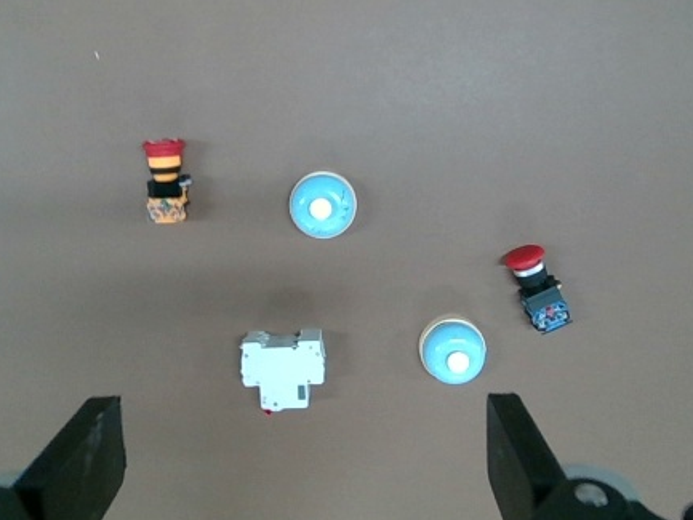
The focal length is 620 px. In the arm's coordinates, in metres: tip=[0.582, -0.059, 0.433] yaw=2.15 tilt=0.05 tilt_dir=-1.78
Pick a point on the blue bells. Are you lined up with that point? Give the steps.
Blue bells: pixel (324, 207)
Going straight down, the gripper lands at: (344, 210)
Gap right in the image ≈ -0.019 m
Gap up in the image ≈ 0.004 m
Image right, in the arm's axes = (cos(yaw), sin(yaw)) = (cos(2.15), sin(2.15)) = (-0.547, 0.837)
Image up, in the arm's axes = (-sin(yaw), cos(yaw)) = (-0.837, -0.547)
Move = gap right · image right + gap up · image up = -0.019 · (-0.547, 0.837) + 0.004 · (-0.837, -0.547) = (0.007, -0.018) m
Target = tip + move = (0.582, -0.059) + (0.007, -0.018) = (0.589, -0.077) m
Length of the move = √(0.007² + (-0.018)²) = 0.019 m
Lined up (within 0.02 m)? 0.019 < 0.02, so yes
